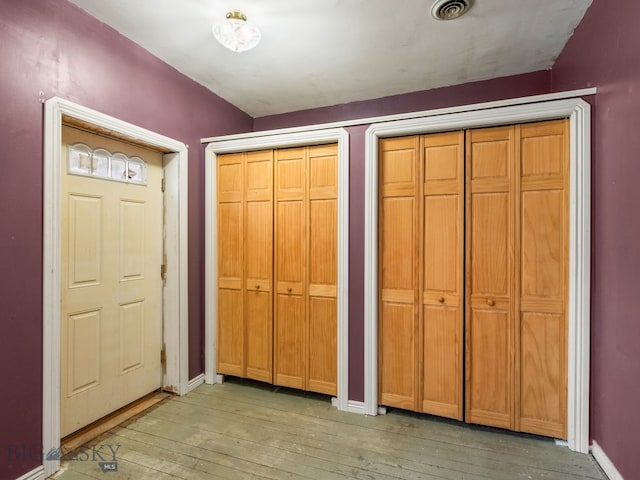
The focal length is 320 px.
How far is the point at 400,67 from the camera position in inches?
102

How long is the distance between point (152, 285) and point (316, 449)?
172 cm

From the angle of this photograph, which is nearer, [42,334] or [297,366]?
[42,334]

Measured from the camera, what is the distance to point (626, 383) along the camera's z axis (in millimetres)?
1537

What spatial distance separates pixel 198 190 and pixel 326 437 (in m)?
2.17

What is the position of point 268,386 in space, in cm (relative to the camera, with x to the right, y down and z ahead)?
(-45, 129, 279)

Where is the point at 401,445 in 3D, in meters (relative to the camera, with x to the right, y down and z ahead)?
(0.51, 1.29, 1.98)

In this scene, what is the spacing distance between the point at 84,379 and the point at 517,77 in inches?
159

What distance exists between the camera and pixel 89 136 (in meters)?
2.08

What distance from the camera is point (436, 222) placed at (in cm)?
222

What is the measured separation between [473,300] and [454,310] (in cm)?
14

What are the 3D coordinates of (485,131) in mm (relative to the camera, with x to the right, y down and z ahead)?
(1100, -721, 2104)

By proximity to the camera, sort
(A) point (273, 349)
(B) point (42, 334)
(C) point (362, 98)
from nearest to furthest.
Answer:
(B) point (42, 334) → (A) point (273, 349) → (C) point (362, 98)

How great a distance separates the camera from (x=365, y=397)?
2.34 metres

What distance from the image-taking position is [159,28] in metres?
2.08

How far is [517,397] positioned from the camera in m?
2.03

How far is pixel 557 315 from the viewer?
1969 millimetres

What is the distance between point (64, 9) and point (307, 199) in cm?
183

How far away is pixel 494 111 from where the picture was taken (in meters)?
2.03

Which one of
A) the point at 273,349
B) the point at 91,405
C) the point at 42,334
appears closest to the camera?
the point at 42,334

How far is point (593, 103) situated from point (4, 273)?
328 cm

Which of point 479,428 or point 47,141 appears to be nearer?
point 47,141

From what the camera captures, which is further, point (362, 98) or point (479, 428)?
point (362, 98)
